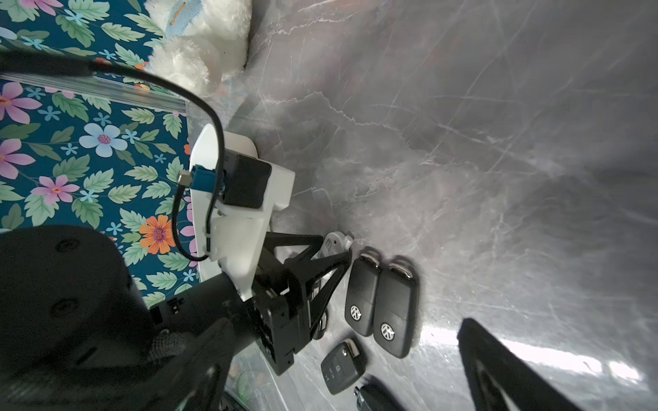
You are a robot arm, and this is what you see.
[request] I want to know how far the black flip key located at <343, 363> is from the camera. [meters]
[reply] approx. 0.228 meters
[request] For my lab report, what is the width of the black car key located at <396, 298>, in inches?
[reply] approx. 1.3 inches
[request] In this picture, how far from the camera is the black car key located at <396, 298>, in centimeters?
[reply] approx. 18.5 centimeters
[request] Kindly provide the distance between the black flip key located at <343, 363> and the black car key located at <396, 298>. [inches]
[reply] approx. 3.8 inches
